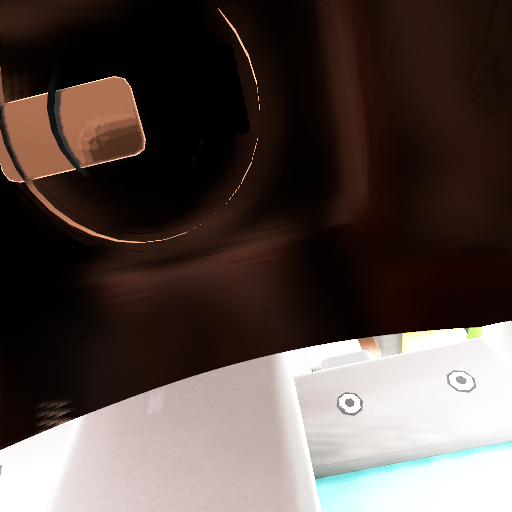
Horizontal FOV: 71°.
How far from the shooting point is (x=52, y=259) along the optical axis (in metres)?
0.06

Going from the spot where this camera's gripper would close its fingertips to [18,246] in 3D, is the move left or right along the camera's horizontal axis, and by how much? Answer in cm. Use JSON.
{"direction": "left", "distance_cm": 3.1}

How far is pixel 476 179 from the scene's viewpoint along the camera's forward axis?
2.7cm

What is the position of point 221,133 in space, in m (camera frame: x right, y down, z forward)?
(-0.006, -0.020, 0.058)

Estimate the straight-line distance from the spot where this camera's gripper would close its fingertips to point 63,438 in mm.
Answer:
98

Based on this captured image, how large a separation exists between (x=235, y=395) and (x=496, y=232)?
0.04m

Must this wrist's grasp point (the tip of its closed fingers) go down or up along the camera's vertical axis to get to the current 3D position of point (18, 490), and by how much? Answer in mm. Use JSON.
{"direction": "down", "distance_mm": 43}

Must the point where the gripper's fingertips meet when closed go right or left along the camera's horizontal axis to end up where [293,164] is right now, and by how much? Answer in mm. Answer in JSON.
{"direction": "right", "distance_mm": 17}

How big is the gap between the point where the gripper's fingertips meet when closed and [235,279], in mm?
118

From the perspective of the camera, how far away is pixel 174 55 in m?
0.06

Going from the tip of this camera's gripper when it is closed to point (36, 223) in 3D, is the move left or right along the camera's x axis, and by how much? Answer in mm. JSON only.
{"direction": "left", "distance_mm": 27}

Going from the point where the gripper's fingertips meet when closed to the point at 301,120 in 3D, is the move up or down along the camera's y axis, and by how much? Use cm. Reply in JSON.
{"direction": "up", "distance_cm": 2.2}

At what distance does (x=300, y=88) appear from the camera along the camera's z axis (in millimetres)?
56

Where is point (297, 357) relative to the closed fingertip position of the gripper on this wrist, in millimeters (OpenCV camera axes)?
(37, 64, 67)

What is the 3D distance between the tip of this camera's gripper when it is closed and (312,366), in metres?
0.08

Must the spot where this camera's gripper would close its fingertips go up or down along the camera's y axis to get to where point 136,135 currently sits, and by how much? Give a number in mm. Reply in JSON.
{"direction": "up", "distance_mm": 20}

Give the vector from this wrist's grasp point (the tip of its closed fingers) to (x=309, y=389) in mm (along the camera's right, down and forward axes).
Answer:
(21, 26, -89)

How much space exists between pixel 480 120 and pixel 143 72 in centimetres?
4.9

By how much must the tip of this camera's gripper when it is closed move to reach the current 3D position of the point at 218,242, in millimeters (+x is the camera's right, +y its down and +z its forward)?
(4, -3, -101)
